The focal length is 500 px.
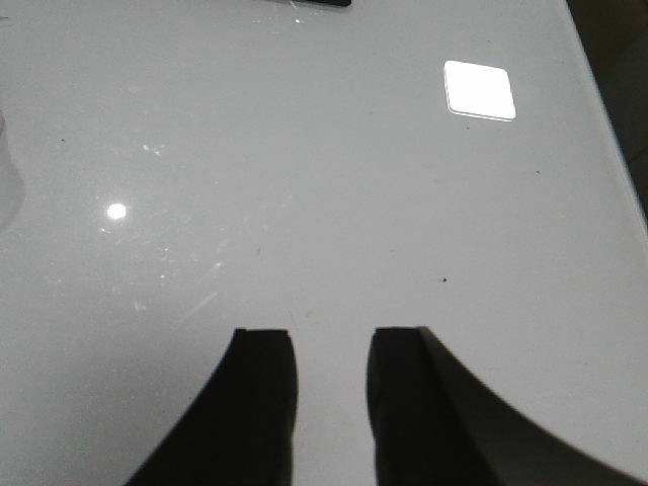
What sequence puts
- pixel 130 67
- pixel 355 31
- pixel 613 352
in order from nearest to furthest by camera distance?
pixel 613 352 → pixel 130 67 → pixel 355 31

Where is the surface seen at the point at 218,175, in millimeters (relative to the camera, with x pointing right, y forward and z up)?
(-85, 415, 46)

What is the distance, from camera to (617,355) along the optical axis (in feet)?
1.296

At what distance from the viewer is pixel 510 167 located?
1.561ft

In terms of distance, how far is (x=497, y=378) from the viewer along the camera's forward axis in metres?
0.369

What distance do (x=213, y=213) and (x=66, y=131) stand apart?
5.53 inches

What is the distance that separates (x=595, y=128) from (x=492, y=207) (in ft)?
0.578

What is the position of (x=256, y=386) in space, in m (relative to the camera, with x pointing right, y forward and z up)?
(-0.011, 0.088, -0.027)

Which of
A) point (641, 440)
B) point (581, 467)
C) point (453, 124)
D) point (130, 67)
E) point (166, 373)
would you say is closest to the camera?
point (581, 467)

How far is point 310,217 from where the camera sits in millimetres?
410

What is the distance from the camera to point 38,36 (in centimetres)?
45.7

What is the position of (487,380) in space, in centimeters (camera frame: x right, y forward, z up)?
(12.2, 36.7, -10.9)

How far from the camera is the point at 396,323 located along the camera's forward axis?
1.236 ft

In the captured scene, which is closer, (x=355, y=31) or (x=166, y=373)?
(x=166, y=373)

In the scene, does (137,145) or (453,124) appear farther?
(453,124)

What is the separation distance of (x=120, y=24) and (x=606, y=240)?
495 mm

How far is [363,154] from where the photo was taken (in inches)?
17.85

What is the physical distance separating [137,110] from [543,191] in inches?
14.71

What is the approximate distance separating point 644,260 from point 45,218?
1.635ft

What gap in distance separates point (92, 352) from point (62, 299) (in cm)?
4.5

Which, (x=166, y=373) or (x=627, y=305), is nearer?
(x=166, y=373)

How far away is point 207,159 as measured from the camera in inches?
16.59

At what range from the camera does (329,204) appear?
1.377ft
